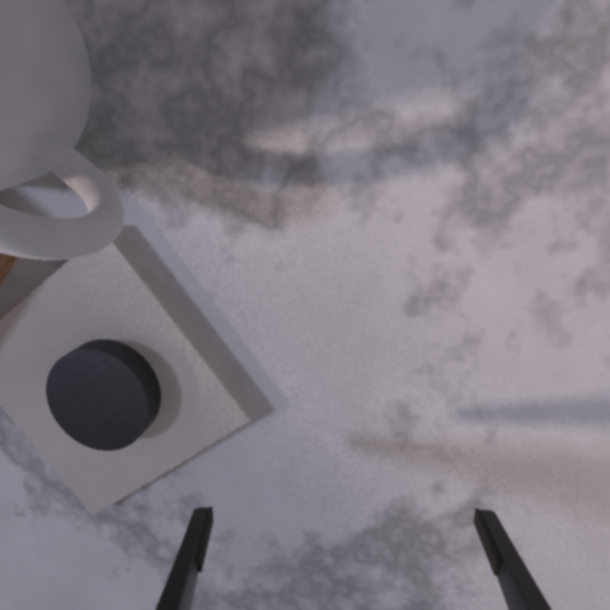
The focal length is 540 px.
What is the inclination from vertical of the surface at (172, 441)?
90 degrees.

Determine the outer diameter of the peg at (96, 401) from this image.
1.6 in.

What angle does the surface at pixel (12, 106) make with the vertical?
3 degrees.

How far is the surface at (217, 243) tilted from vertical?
90 degrees.

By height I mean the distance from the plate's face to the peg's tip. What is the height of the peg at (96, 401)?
0.4 in.

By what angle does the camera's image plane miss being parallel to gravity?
71 degrees.

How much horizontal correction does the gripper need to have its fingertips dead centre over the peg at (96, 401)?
3.7 in.

